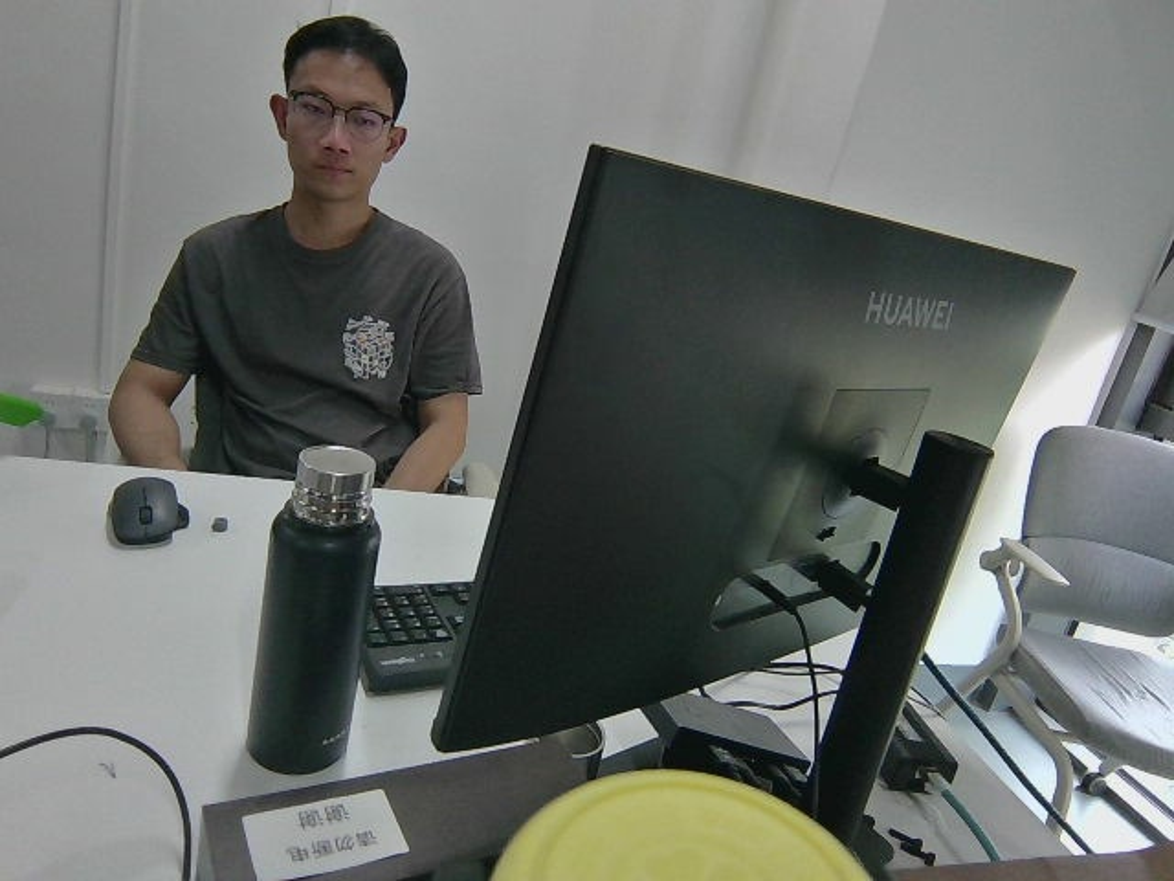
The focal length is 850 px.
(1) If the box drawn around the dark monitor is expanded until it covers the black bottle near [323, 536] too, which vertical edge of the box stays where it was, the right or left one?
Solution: right
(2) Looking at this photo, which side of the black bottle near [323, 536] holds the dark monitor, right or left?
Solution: right
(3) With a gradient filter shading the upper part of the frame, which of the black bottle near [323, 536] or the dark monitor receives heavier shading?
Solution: the dark monitor
